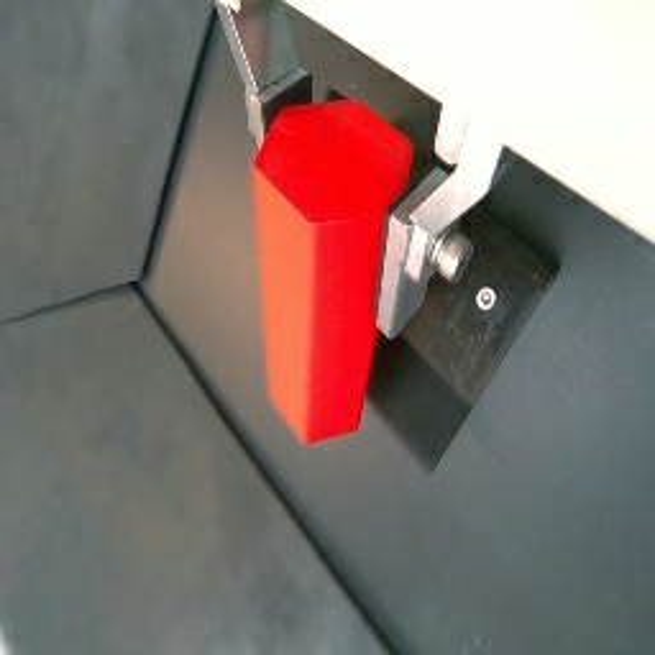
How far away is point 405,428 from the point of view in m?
0.233

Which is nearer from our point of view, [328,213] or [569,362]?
[328,213]

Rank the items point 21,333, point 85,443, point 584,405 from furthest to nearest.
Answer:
point 21,333
point 85,443
point 584,405

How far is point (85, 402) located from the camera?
1.195 feet

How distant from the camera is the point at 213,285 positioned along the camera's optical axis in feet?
1.154

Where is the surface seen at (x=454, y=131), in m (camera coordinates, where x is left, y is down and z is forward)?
(-0.032, -0.035, 0.095)

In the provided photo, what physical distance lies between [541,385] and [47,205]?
411 mm

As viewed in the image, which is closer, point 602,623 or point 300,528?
point 602,623

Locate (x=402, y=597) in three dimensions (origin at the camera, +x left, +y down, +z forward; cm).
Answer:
(-5.9, 14.6, 28.5)

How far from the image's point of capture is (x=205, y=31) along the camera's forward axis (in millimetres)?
320

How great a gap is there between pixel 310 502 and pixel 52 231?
0.992 feet

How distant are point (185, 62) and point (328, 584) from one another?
0.330 meters

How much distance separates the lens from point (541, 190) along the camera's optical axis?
0.214 meters

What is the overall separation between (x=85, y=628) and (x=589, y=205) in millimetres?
396

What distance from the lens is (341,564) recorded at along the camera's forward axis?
311 mm

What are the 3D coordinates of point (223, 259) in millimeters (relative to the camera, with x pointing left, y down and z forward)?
(83, -44, 342)

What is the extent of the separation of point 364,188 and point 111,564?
0.316m

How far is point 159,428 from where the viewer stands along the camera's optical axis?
1.153 feet

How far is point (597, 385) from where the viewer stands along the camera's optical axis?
0.209 m

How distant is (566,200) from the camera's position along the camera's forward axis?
20.8 cm

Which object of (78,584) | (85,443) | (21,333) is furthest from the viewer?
(21,333)

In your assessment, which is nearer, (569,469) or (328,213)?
(328,213)

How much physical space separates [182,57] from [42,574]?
330mm
